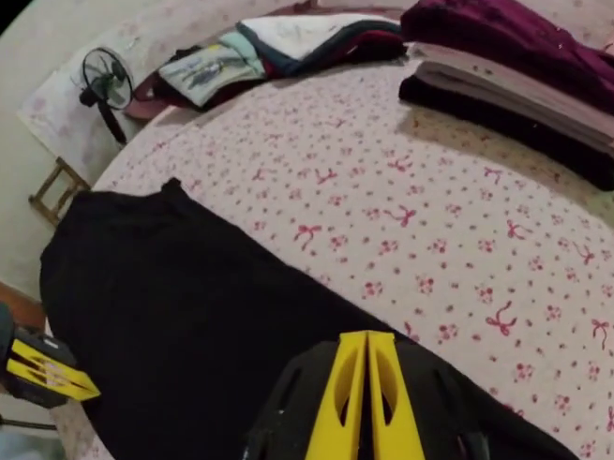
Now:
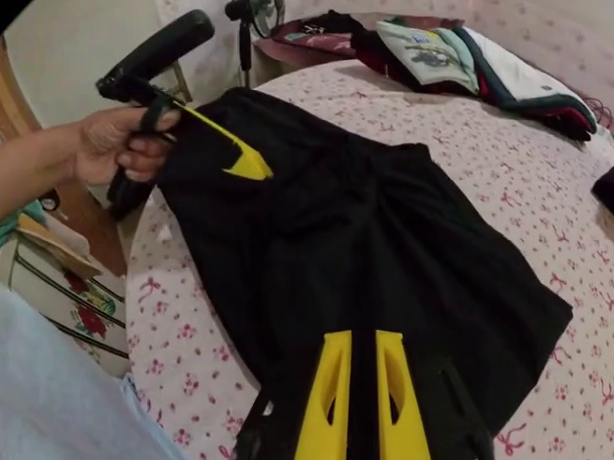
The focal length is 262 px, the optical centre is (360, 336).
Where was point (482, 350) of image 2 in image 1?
[201, 351]
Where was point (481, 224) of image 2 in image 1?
[207, 226]
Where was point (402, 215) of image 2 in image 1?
[151, 258]
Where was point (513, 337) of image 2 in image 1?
[230, 325]
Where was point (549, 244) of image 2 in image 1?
[304, 194]
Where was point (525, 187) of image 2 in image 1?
[289, 148]
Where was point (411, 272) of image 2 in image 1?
[154, 305]
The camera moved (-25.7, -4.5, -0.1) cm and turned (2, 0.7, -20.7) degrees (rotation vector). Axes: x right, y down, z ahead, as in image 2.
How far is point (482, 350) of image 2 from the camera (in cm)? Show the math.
Match in image 1: (201, 351)
Lens distortion: too large to triangulate
Depth: about 22.0 cm
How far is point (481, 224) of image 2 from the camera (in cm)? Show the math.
Match in image 1: (207, 226)
Lens distortion: too large to triangulate
Depth: about 25.8 cm
